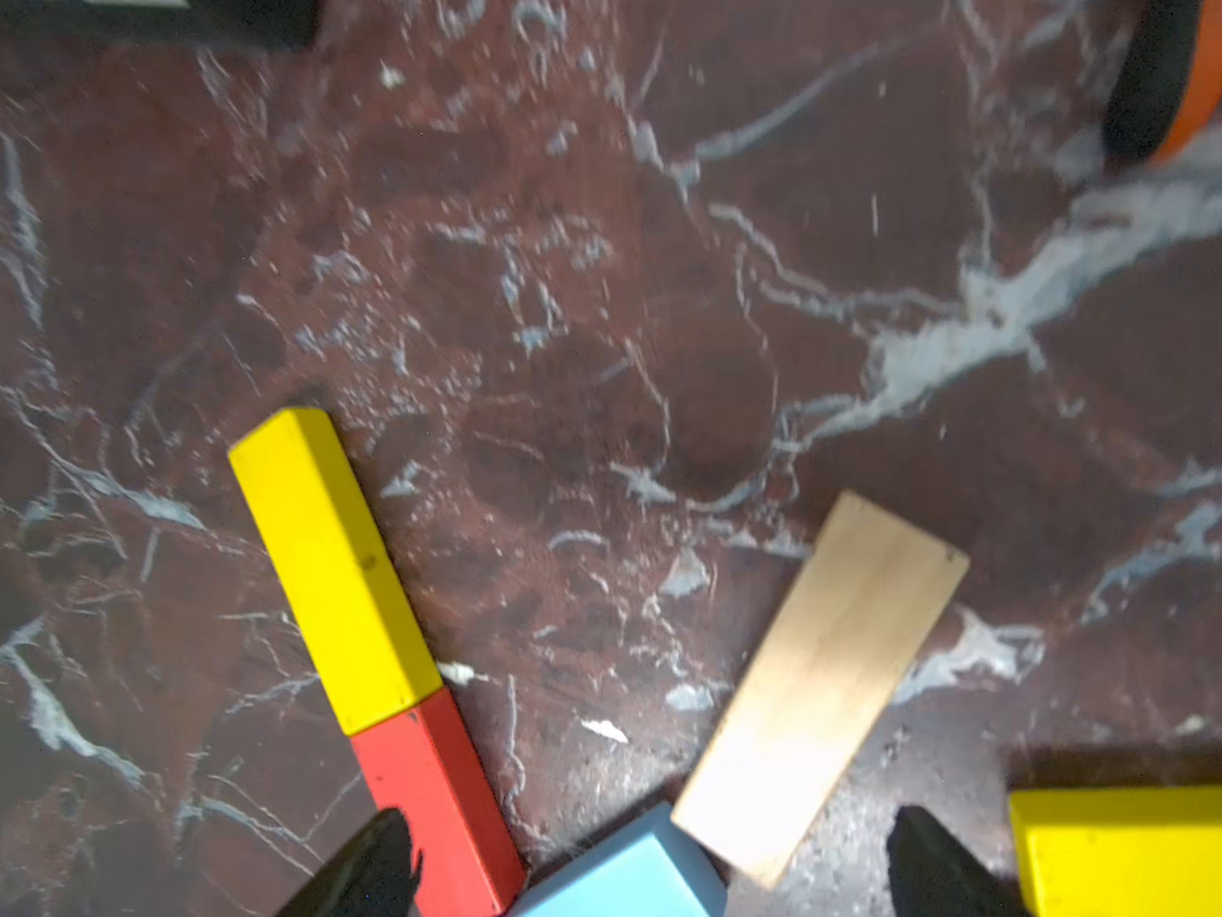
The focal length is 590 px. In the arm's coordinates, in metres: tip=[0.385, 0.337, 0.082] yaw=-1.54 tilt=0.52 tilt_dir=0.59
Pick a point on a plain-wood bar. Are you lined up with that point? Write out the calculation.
Plain-wood bar: at (821, 684)
Spot straight below the gripper: (721, 693)
Offset right in the picture ≈ 0.025 m
Offset up in the picture ≈ 0.009 m
Picture right, in the arm's axes = (cos(yaw), sin(yaw)) = (cos(-1.54), sin(-1.54)) = (0.031, -1.000)
Picture up, in the arm's axes = (-sin(yaw), cos(yaw)) = (1.000, 0.031)
Move = offset right · picture right + offset up · picture up = 0.025 · (0.031, -1.000) + 0.009 · (1.000, 0.031) = (0.010, -0.025) m
New position = tip + move = (0.385, 0.337) + (0.010, -0.025) = (0.395, 0.312) m
Distance to move = √(0.010² + (-0.025)²) = 0.027 m
Lined up (within 0.02 m)? 0.027 ≥ 0.02, so no
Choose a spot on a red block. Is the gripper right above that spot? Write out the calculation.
Red block: at (437, 812)
Spot straight below the gripper: (721, 693)
Offset right in the picture ≈ -0.081 m
Offset up in the picture ≈ -0.038 m
Picture right, in the arm's axes = (cos(yaw), sin(yaw)) = (cos(-1.54), sin(-1.54)) = (0.031, -1.000)
Picture up, in the arm's axes = (-sin(yaw), cos(yaw)) = (1.000, 0.031)
Move = offset right · picture right + offset up · picture up = -0.081 · (0.031, -1.000) + (-0.038) · (1.000, 0.031) = (-0.041, 0.080) m
New position = tip + move = (0.385, 0.337) + (-0.041, 0.080) = (0.344, 0.417) m
Distance to move = √((-0.041)² + 0.080²) = 0.090 m
Lined up (within 0.02 m)? 0.090 ≥ 0.02, so no
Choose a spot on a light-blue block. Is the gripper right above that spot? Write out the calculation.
Light-blue block: at (610, 911)
Spot straight below the gripper: (721, 693)
Offset right in the picture ≈ -0.028 m
Offset up in the picture ≈ -0.054 m
Picture right, in the arm's axes = (cos(yaw), sin(yaw)) = (cos(-1.54), sin(-1.54)) = (0.031, -1.000)
Picture up, in the arm's axes = (-sin(yaw), cos(yaw)) = (1.000, 0.031)
Move = offset right · picture right + offset up · picture up = -0.028 · (0.031, -1.000) + (-0.054) · (1.000, 0.031) = (-0.055, 0.026) m
New position = tip + move = (0.385, 0.337) + (-0.055, 0.026) = (0.330, 0.363) m
Distance to move = √((-0.055)² + 0.026²) = 0.061 m
Lined up (within 0.02 m)? 0.061 ≥ 0.02, so no
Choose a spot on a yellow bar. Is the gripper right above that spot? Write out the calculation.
Yellow bar: at (331, 565)
Spot straight below the gripper: (721, 693)
Offset right in the picture ≈ -0.114 m
Offset up in the picture ≈ 0.029 m
Picture right, in the arm's axes = (cos(yaw), sin(yaw)) = (cos(-1.54), sin(-1.54)) = (0.031, -1.000)
Picture up, in the arm's axes = (-sin(yaw), cos(yaw)) = (1.000, 0.031)
Move = offset right · picture right + offset up · picture up = -0.114 · (0.031, -1.000) + 0.029 · (1.000, 0.031) = (0.025, 0.115) m
New position = tip + move = (0.385, 0.337) + (0.025, 0.115) = (0.410, 0.452) m
Distance to move = √(0.025² + 0.115²) = 0.118 m
Lined up (within 0.02 m)? 0.118 ≥ 0.02, so no
